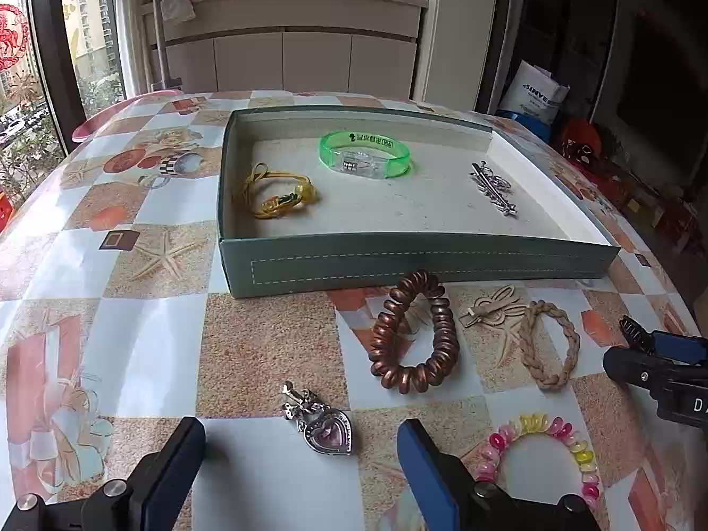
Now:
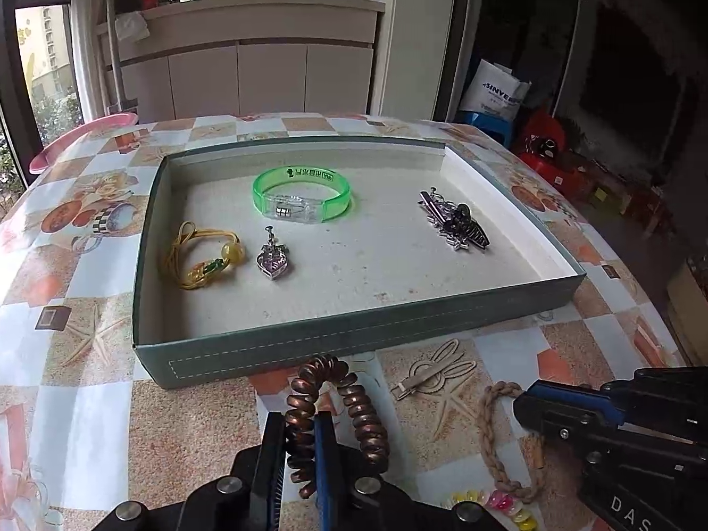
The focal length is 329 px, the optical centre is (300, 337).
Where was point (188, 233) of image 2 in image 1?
[261, 172]
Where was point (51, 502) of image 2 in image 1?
[101, 411]
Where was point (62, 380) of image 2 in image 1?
[128, 293]
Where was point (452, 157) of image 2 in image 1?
[498, 140]
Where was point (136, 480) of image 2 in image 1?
[207, 385]
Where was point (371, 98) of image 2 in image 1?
[413, 91]
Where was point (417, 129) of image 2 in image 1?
[464, 117]
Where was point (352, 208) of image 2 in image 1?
[411, 171]
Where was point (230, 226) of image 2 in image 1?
[300, 172]
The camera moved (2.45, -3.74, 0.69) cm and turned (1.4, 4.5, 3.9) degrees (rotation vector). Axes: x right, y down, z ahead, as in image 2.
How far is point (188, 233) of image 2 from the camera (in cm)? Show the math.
In image 1: (261, 172)
Lens distortion: too large to triangulate
Depth by eye ≈ 20.8 cm
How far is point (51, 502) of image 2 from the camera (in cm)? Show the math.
In image 1: (101, 411)
Lens distortion: too large to triangulate
Depth by eye ≈ 10.9 cm
